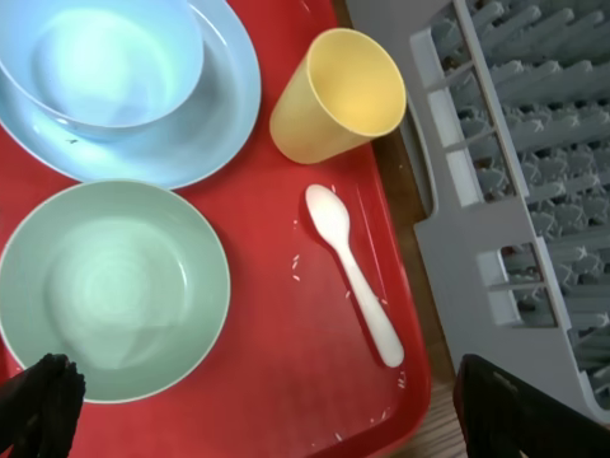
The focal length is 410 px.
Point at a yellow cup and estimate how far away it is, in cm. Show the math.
Pixel: (323, 127)
Endpoints: (271, 118), (395, 66)
Span in the image = √((395 − 271)² + (118 − 66)²) = 134 px
True span ≈ 9.5 cm
Depth = focal length × true span ÷ span in the image = 410 × 9.5 ÷ 134 = 29.1 cm
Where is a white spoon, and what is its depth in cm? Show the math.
Pixel: (328, 210)
Endpoints: (314, 185), (402, 361)
Span in the image = √((402 − 314)² + (361 − 185)²) = 197 px
True span ≈ 15.7 cm
Depth = focal length × true span ÷ span in the image = 410 × 15.7 ÷ 197 = 32.7 cm
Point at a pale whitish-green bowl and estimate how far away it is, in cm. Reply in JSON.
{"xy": [113, 288], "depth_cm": 25.9}
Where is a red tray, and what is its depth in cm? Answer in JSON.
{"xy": [291, 393], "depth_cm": 29.4}
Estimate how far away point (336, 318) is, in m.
0.320
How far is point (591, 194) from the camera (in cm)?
46.4
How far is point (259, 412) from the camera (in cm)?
28.2
